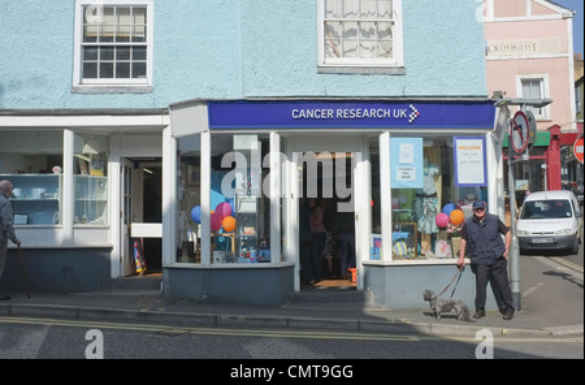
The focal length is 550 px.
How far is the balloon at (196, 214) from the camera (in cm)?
956.2
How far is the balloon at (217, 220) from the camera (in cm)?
940.6
